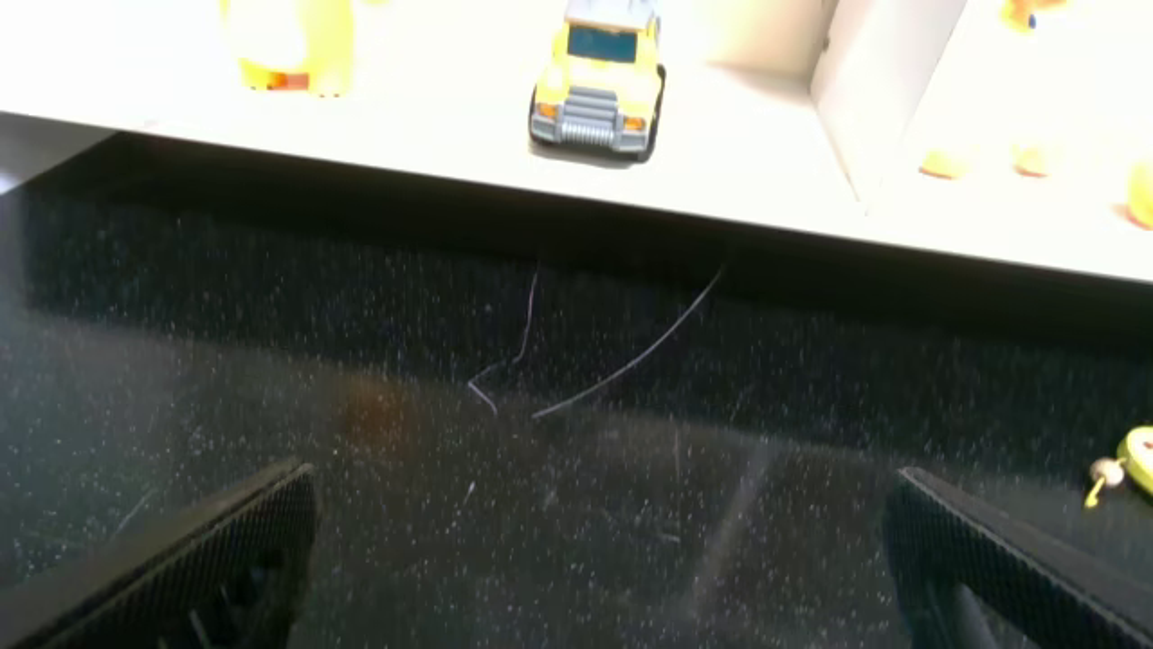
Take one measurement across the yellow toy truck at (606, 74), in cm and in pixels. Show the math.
Real size ~ 5.3 cm
Opposite edges: (550, 64), (663, 84)
Size in the image = sqrt((663 - 550)**2 + (84 - 64)**2) = 115 px
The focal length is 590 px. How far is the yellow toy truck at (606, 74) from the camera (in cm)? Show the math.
Depth = focal length * real size / size in the image = 590 * 5.3 / 115 = 27.2 cm
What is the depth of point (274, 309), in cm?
32.9
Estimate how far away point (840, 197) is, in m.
0.286
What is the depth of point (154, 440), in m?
0.260
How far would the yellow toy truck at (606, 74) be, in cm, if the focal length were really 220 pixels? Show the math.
Depth = focal length * real size / size in the image = 220 * 5.3 / 115 = 10.1 cm
